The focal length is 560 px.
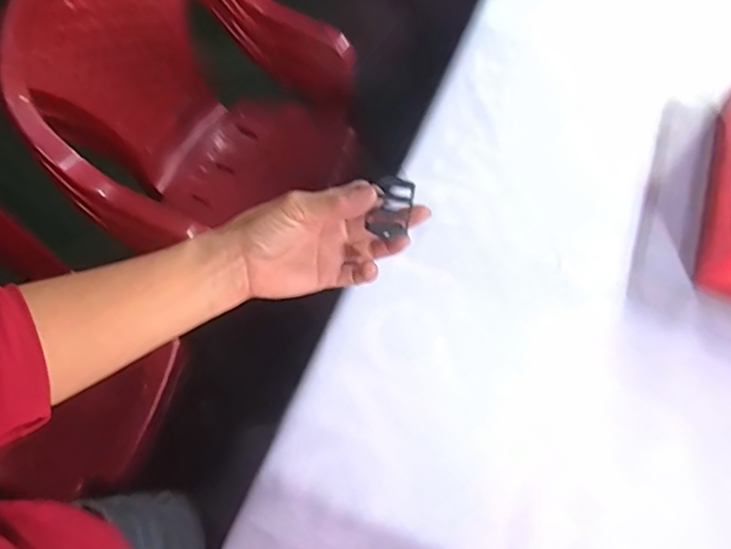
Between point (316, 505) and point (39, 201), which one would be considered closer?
point (316, 505)

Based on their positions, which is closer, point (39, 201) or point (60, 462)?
point (60, 462)

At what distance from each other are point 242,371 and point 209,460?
0.577 ft

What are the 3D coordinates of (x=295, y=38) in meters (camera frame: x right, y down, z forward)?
(-0.129, -0.431, 1.013)

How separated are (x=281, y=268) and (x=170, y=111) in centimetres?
77.7

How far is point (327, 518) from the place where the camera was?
0.527m

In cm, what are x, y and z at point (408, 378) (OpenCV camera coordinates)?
(4.5, 11.0, 59.9)

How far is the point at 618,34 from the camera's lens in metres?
0.929

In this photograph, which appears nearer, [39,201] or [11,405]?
[11,405]

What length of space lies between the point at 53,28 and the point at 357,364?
660mm

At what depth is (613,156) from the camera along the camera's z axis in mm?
788

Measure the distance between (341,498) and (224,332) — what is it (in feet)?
1.961

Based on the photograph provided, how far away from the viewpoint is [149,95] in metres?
0.990

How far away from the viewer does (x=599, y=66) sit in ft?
2.868

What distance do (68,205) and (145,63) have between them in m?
0.286

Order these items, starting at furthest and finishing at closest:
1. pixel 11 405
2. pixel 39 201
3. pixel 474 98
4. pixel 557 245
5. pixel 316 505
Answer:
pixel 39 201, pixel 474 98, pixel 557 245, pixel 316 505, pixel 11 405

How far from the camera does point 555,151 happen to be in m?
0.777

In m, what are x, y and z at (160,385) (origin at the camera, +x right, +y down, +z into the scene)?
(-0.296, 0.161, 0.786)

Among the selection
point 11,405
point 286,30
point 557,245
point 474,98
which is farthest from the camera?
point 286,30

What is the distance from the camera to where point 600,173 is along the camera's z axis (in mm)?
768

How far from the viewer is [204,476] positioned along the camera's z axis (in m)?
1.028

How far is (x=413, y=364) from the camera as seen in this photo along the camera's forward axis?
0.605m

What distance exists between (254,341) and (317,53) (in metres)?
0.563
